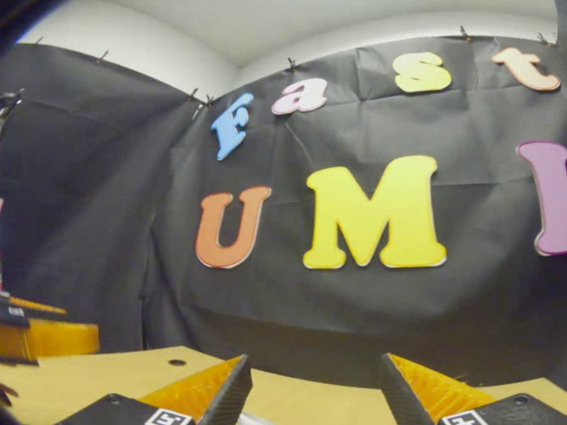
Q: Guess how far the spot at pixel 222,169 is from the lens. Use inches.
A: Looks like 40.1in.
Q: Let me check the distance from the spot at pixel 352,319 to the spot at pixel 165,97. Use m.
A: I get 1.553m.
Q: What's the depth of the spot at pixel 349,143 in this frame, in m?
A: I'd estimate 0.714m.
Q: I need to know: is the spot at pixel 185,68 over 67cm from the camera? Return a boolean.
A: True
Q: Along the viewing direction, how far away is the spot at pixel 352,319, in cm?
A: Close to 49.8cm.
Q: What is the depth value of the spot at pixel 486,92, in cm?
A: I'd estimate 52.2cm.
